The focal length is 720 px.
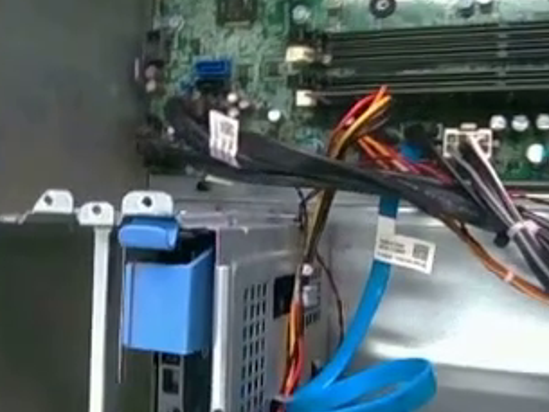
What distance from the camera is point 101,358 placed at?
22.1 centimetres

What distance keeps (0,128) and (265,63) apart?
152 mm

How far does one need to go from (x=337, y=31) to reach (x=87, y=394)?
0.670 ft

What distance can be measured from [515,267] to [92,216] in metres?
0.196

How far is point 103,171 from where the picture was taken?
323 mm

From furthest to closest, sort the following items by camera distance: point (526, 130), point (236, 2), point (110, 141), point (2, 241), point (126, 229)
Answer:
point (236, 2) → point (110, 141) → point (526, 130) → point (2, 241) → point (126, 229)

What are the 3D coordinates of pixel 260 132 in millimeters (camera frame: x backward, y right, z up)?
(-347, -8, 36)

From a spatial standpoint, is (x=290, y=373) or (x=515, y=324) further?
(x=515, y=324)

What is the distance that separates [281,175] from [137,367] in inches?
3.81

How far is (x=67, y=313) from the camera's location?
11.99 inches

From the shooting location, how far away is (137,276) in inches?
8.43

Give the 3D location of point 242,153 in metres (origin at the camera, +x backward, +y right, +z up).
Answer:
(-0.278, -0.013, 0.020)

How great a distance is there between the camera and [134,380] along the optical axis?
8.64 inches

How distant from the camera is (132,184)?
1.160 feet

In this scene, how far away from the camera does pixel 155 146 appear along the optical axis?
1.046ft

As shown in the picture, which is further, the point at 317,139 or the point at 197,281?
the point at 317,139

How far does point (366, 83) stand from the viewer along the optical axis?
1.076 feet
